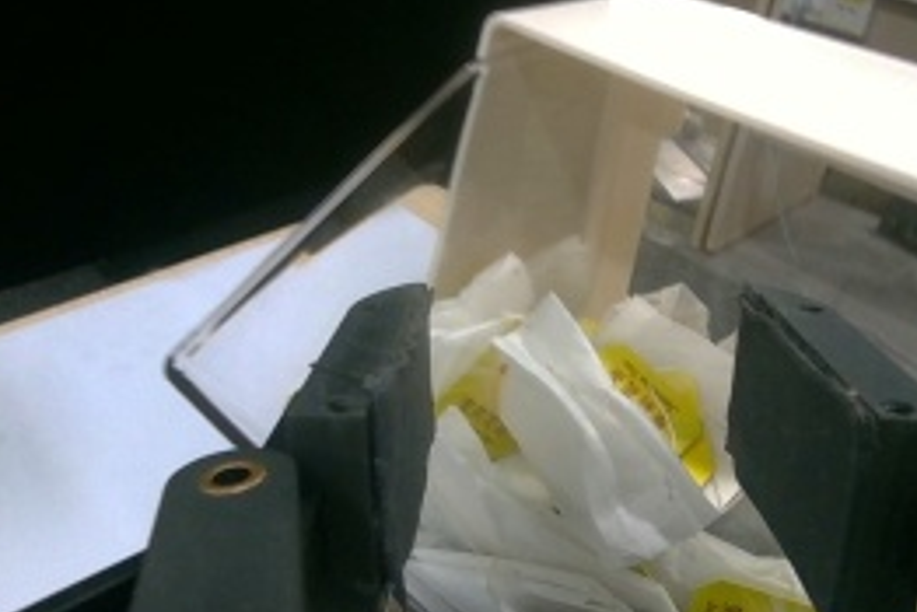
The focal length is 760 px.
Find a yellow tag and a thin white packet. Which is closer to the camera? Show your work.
Yellow tag: at (659, 389), depth ~ 16.9 cm
Thin white packet: at (635, 508), depth ~ 10.6 cm
Compare the depths: 10.6 < 16.9
Closer: thin white packet
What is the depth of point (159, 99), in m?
1.055
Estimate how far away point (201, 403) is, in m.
0.138
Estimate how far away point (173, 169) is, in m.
1.127
